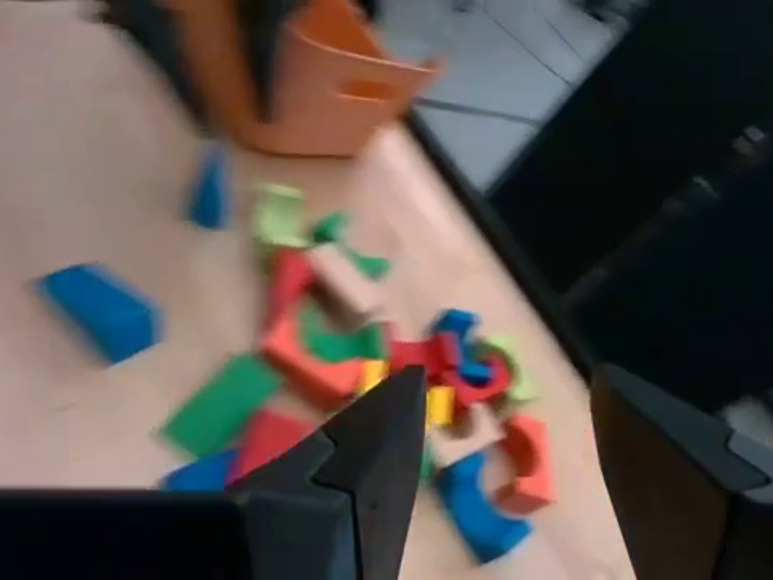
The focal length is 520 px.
Q1. If I want the fingers aimed exactly at the orange bin at (x=347, y=91), how do I shift them without going forward, in centimeters? Tell me briefly.
A1. Jog 10.4 centimetres to the left and 6.1 centimetres up.

Q2. How far should the end effector advance along its axis to be level with the long green block at (x=203, y=427), in centimeters? Tell me briefly.
A2. Estimated 13.7 centimetres.

Q3. Going 32 centimetres along the direction the fingers point: short of the blue block at (x=110, y=311) still?
A3. no

Q4. how far till the fingertips are even with the red block at (x=274, y=432)
Use centimeters. Tell me briefly.
A4. About 13.0 centimetres.

Q5. Give the vertical distance between the gripper's pointing direction and the red block at (x=274, y=432) in the hand-mounted camera view. Use centimeters. Tell me briefly.
A5. Nudge it 10.7 centimetres down.

Q6. Check the wrist cam and decide if the hand goes up or down to aim at the long green block at (x=203, y=427). Tell me briefly.
A6. Head down to aim at the long green block at (x=203, y=427).

